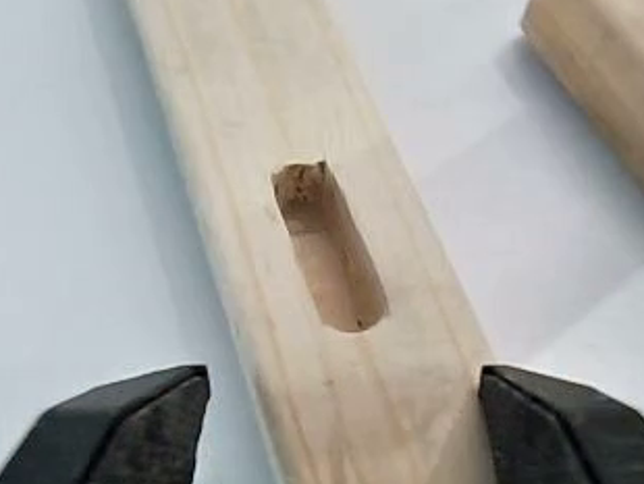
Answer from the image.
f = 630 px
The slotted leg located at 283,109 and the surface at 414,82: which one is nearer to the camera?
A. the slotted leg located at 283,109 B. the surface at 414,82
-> A.
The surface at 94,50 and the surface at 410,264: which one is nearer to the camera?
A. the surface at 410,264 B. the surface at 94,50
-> A.
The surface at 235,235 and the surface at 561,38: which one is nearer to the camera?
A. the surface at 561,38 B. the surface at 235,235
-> B.
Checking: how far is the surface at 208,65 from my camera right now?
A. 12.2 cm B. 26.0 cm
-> A.
